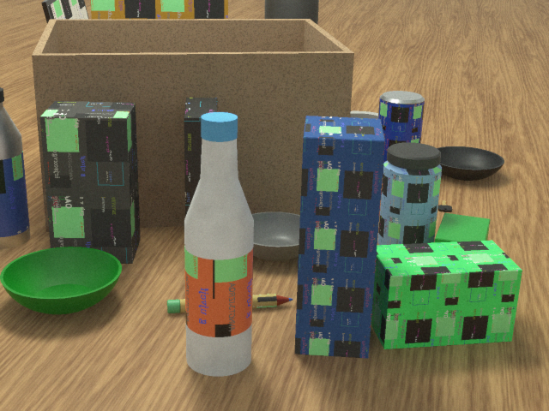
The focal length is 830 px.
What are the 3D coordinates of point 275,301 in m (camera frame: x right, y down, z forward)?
(0.001, 0.099, 0.855)

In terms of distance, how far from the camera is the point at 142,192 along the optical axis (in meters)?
1.03

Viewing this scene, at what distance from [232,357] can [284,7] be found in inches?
28.83

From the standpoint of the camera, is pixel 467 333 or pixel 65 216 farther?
pixel 65 216

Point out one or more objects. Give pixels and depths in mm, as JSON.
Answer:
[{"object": "bottle", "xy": [219, 257], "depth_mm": 698}, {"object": "box", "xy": [338, 235], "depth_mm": 731}, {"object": "jar", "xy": [409, 194], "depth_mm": 953}]

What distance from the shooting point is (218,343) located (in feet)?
2.39

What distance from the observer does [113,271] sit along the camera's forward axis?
34.43 inches

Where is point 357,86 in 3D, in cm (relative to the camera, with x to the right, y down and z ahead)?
(18.0, -26.0, 180.6)

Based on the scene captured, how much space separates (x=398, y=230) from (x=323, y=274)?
0.821 ft

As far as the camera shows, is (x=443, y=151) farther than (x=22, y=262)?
Yes

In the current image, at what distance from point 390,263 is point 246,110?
0.32 meters

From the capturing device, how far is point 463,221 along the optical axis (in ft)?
3.15

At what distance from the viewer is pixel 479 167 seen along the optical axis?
1288mm

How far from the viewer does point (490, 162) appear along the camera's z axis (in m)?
1.28

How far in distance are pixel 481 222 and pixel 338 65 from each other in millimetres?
256

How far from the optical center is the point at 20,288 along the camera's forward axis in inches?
33.81

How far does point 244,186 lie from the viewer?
3.449ft

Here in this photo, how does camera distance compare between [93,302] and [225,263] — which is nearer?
[225,263]
